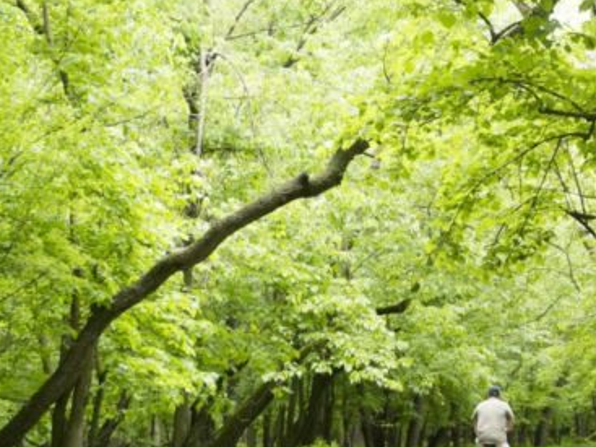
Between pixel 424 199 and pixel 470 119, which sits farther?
pixel 424 199

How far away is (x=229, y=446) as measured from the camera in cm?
2049

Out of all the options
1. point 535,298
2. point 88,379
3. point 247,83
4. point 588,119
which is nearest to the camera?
point 588,119

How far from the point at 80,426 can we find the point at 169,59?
5.62 m

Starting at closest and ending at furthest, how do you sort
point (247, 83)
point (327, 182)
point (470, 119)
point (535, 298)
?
point (470, 119)
point (327, 182)
point (247, 83)
point (535, 298)

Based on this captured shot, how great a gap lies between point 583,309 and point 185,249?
48.5 feet

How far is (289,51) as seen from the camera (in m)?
17.0

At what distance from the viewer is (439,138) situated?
10246mm

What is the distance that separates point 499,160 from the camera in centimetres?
933

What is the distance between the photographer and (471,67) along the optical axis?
304 inches

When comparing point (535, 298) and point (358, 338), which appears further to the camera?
point (535, 298)

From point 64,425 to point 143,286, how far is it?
3.18m

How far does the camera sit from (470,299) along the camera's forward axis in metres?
22.8

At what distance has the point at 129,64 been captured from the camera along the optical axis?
13497mm

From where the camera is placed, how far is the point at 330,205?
57.0ft

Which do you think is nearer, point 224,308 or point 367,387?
point 224,308

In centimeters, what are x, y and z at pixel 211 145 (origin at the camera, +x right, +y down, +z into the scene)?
(-156, -149, 1806)

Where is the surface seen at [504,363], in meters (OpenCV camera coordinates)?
(7.23, 4.91, 31.56)

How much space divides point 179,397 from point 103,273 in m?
3.85

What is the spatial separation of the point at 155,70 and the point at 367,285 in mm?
7821

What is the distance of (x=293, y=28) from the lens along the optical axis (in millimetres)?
18297

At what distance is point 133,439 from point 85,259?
27967 millimetres

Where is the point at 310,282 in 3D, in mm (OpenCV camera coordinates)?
(288, 1053, 16839)
